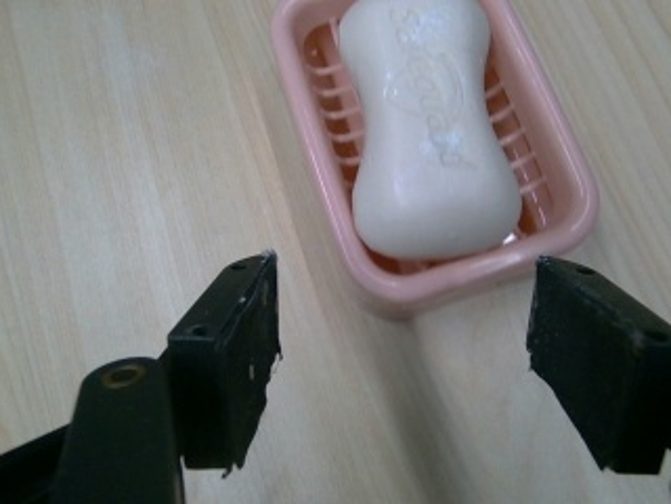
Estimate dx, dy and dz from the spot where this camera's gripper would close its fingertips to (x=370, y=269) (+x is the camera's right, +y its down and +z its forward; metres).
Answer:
(-0.004, -0.003, 0.026)

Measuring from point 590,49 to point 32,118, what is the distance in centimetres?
23.6

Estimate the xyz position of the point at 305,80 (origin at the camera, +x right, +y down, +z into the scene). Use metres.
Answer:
(-0.010, -0.057, 0.153)

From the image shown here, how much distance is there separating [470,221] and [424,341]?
0.053 meters

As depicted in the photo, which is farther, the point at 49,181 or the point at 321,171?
the point at 49,181

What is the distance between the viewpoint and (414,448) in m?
0.154

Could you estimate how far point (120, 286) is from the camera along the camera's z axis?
17.6cm

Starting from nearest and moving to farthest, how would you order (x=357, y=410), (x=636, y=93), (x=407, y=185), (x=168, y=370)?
(x=168, y=370), (x=407, y=185), (x=357, y=410), (x=636, y=93)

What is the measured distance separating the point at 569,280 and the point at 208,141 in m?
0.150

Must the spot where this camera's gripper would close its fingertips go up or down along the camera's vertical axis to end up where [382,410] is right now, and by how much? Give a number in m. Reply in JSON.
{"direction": "down", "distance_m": 0.047}

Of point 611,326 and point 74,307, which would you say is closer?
point 611,326

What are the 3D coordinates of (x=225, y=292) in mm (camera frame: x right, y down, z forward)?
(-19, 7, 82)

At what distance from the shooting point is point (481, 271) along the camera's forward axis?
135 millimetres

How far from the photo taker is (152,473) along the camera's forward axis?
5.1cm

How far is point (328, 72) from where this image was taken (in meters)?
0.157

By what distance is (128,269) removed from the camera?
0.582 feet

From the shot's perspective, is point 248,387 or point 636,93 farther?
point 636,93

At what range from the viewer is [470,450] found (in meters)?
0.152

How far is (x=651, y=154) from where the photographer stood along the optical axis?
0.172 m

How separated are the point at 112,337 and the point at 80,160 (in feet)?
0.244

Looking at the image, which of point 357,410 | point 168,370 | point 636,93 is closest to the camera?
point 168,370

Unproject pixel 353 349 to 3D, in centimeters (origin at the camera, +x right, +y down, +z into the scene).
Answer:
(0.7, 3.5, 16.3)

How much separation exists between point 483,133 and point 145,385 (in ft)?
0.355

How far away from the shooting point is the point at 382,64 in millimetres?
137

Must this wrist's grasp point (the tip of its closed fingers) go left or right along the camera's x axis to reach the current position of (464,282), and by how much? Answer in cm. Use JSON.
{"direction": "right", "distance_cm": 2.4}

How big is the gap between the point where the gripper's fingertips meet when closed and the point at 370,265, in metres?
0.027

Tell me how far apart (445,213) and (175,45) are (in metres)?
0.147
